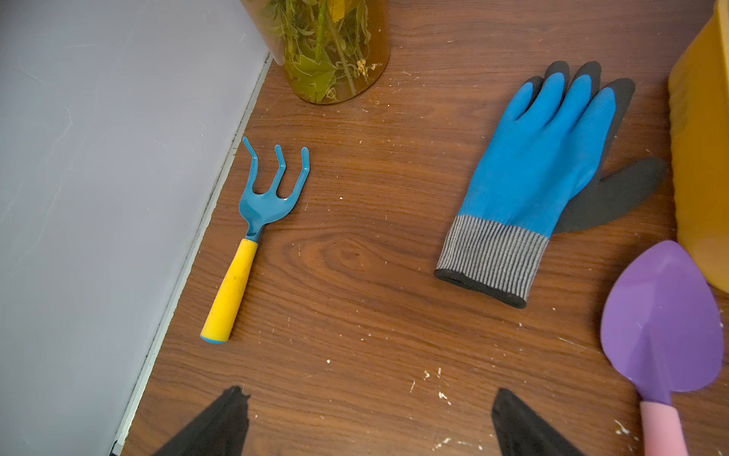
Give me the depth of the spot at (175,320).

Depth: 29.6 centimetres.

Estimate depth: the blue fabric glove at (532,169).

23.7 centimetres, roughly.

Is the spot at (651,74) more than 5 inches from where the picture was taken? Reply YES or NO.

YES

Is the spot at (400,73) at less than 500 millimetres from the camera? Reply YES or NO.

YES

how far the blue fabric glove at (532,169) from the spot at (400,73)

Straight line: 20.3 centimetres.

